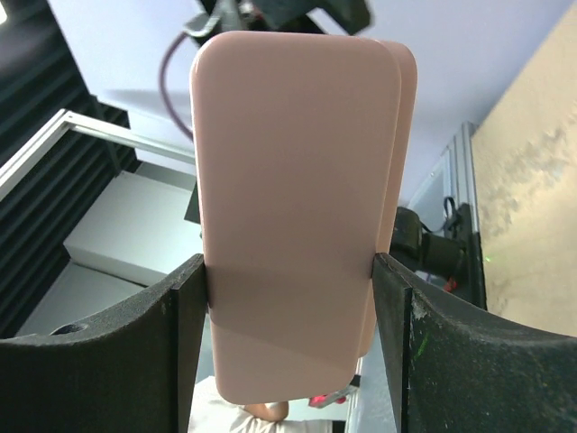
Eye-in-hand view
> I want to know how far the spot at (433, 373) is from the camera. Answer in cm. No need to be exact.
8 cm, roughly.
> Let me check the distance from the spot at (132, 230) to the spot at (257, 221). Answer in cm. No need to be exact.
The distance is about 319 cm.
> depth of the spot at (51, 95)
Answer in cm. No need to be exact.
It's 239 cm away.
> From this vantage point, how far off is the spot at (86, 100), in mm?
2684 mm.
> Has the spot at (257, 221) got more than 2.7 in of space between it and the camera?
yes
